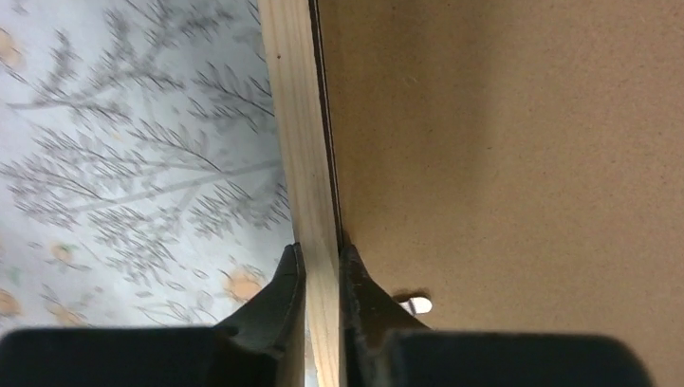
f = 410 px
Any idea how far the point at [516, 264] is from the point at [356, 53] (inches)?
about 3.8 inches
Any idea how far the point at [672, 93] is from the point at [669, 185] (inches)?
about 1.2 inches
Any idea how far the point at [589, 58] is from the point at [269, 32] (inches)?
about 3.8 inches
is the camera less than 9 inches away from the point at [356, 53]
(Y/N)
Y
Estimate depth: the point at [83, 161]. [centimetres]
about 16.5 centimetres
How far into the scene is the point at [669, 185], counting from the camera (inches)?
about 5.4 inches
